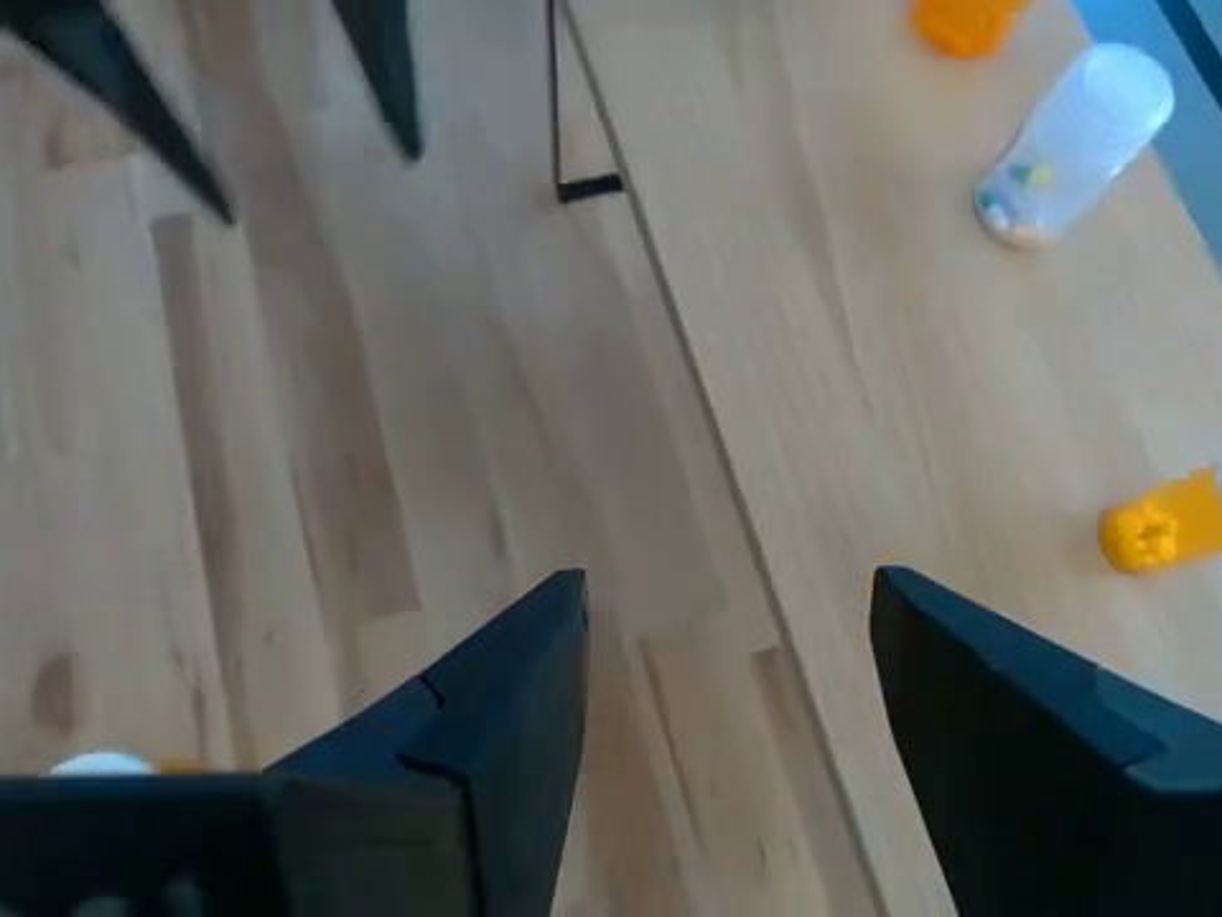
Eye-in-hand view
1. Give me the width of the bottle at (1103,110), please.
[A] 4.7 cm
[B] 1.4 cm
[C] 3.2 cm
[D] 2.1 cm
C
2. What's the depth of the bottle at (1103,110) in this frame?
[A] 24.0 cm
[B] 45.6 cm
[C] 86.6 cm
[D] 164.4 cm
A
